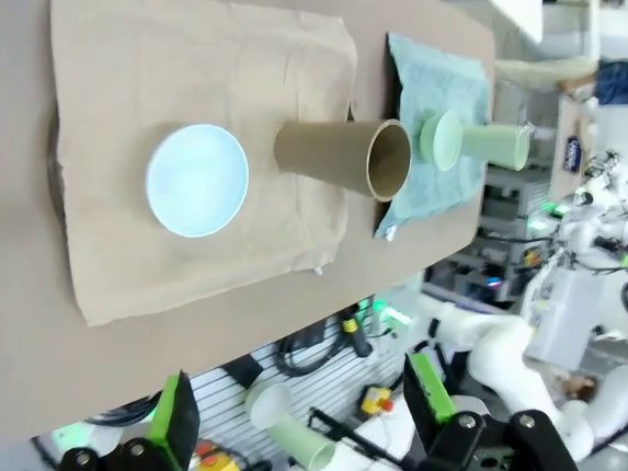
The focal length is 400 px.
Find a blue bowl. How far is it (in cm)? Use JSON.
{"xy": [196, 181], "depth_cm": 39.3}
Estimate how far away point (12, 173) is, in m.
0.283
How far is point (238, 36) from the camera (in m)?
0.418
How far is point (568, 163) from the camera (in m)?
2.060
